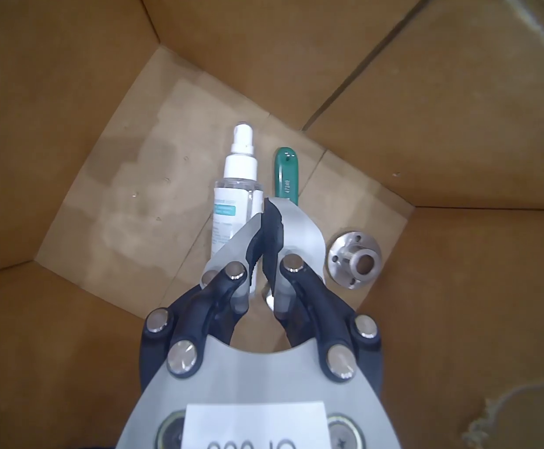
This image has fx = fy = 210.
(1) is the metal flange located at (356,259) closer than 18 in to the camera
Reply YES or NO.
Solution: YES
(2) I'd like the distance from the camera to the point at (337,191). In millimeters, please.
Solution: roughly 206 mm
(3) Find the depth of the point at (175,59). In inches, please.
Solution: roughly 6.7 in
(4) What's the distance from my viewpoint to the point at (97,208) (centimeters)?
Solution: roughly 17.1 cm
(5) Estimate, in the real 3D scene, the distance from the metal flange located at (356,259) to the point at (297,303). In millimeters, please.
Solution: roughly 128 mm
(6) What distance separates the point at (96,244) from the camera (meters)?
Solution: roughly 0.175 m
